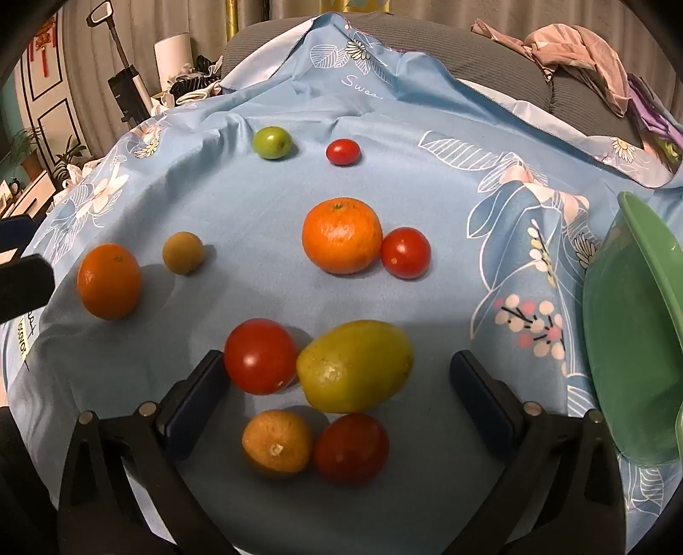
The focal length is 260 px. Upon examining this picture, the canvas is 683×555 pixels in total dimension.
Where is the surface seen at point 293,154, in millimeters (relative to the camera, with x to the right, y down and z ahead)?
(-47, -119, 228)

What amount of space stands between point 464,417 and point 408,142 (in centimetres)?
21.4

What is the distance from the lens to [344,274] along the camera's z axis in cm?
14.3

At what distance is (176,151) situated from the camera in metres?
0.211

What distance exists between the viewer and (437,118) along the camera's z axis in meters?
0.321

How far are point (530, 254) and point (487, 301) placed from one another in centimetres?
3.6

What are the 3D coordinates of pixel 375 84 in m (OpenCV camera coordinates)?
(0.061, -0.370, 0.395)

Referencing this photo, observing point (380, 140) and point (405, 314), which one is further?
point (380, 140)

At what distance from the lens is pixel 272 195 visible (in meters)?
0.189

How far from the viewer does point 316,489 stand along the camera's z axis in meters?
0.075

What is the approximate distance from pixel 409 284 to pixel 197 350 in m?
0.116

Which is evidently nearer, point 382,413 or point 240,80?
point 382,413

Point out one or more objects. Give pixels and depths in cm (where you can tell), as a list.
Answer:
- green bowl (632, 342)
- red tomato (261, 357): 8.9 cm
- small tomato (342, 151): 20.2 cm
- green fruit (272, 143): 20.4 cm
- small orange citrus (276, 442): 7.1 cm
- blue floral cloth (239, 205): 18.2 cm

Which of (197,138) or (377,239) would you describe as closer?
(377,239)

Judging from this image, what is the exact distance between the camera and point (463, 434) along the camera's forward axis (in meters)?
0.088

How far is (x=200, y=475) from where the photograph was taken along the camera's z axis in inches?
2.86

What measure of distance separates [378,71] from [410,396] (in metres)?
0.507

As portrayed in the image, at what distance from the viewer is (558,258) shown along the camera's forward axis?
0.486ft
